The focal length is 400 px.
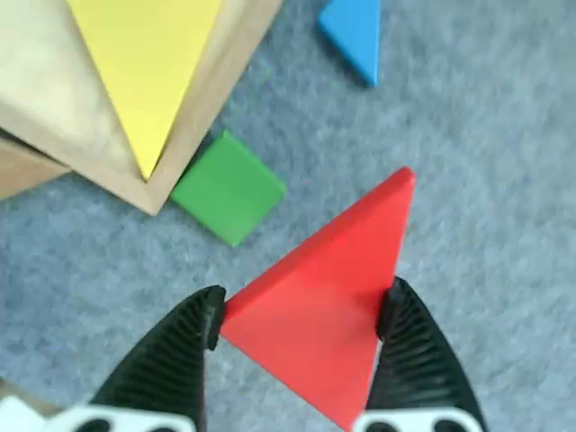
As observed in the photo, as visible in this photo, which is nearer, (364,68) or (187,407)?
(187,407)

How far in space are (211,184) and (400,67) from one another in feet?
0.313

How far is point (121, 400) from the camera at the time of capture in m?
0.076

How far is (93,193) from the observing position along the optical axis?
175mm

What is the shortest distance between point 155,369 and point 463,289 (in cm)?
17.4

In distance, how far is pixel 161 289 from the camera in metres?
0.191

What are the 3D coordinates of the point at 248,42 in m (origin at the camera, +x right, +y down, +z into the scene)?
(-0.019, -0.067, 0.157)

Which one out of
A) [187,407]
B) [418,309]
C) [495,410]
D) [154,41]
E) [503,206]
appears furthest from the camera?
[495,410]

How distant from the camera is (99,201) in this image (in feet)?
0.577

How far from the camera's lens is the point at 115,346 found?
0.643ft

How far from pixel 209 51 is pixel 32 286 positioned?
0.130 metres

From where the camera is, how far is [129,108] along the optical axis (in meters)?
0.158

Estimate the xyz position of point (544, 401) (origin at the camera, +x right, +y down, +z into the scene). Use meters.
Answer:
(0.150, 0.113, 0.247)

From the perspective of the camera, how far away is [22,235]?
175 mm

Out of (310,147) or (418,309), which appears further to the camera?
(310,147)

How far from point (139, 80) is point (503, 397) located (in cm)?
25.6

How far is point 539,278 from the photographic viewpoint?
0.219 metres

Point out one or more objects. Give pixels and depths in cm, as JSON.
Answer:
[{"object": "red triangle", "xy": [335, 267], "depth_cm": 11.7}]
